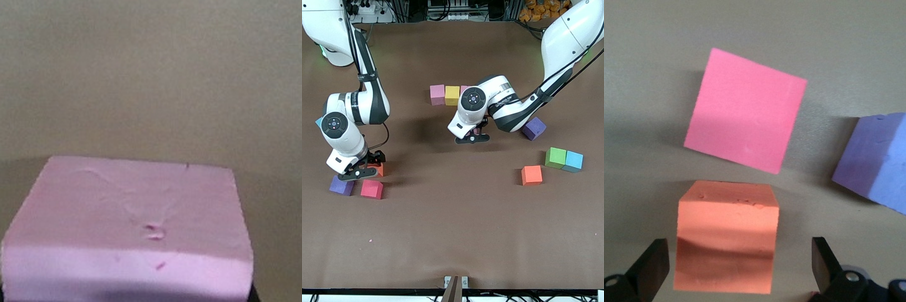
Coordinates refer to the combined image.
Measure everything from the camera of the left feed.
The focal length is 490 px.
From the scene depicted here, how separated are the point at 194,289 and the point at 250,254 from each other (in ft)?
0.06

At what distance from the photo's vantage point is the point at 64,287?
0.12 meters

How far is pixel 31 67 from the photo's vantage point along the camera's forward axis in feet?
0.51

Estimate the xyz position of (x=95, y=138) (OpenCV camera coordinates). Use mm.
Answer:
(-19, -5, 166)

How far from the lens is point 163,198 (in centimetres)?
14.6

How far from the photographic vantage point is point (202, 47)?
0.497 feet

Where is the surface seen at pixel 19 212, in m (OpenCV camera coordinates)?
(-0.036, 0.017, 0.135)

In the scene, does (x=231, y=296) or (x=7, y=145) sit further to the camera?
(x=7, y=145)

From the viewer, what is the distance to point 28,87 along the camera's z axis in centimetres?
15.9

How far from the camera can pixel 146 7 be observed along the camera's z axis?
147 mm

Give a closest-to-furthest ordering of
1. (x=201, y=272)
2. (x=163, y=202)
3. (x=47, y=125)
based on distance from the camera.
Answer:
(x=201, y=272) < (x=163, y=202) < (x=47, y=125)

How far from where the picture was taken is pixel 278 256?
0.603ft

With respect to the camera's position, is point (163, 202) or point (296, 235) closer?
point (163, 202)

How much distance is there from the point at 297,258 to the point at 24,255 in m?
0.11

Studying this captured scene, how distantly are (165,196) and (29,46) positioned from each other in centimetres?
6.4

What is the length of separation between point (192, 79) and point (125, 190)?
42 millimetres

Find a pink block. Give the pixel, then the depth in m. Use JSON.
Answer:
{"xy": [125, 271], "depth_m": 0.124}

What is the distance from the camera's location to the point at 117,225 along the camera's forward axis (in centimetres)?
13.2
